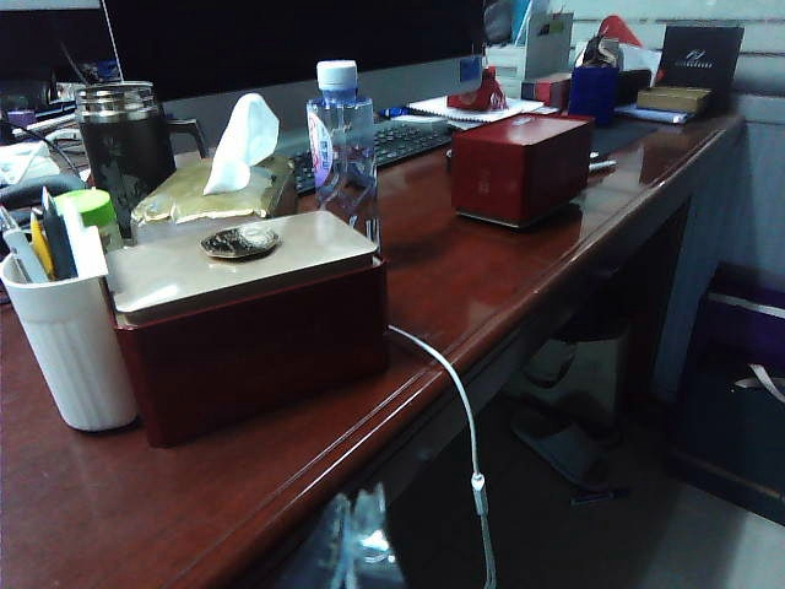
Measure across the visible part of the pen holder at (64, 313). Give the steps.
True size ≈ 4.7 cm
Edges: (35, 354), (109, 321)
Apparent size = √((109 - 35)² + (354 - 321)²) = 81 px
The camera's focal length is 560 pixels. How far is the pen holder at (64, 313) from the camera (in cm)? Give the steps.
Distance from the camera = focal length · true size / apparent size = 560 · 4.7 / 81 = 32.5 cm
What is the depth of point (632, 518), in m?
1.223
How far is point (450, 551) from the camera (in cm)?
113.8
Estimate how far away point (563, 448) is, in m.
1.376
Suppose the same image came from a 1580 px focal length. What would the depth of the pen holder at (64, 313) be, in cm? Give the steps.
Distance from the camera = focal length · true size / apparent size = 1580 · 4.7 / 81 = 91.7 cm
